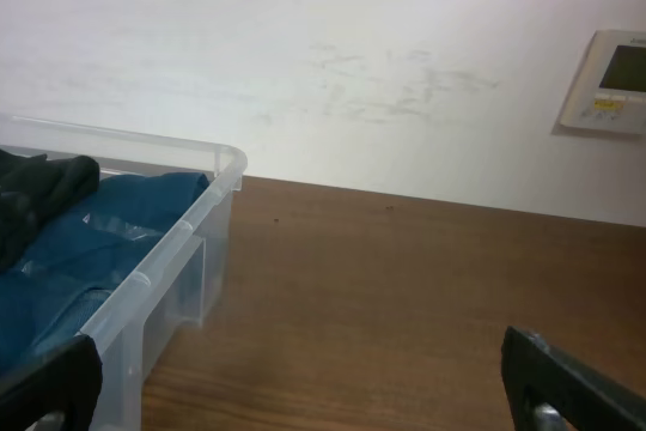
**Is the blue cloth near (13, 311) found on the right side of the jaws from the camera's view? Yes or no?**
no

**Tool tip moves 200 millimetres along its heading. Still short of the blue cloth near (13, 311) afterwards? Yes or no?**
no

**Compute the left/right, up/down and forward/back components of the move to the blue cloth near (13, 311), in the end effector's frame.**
left 145 millimetres, down 62 millimetres, forward 92 millimetres

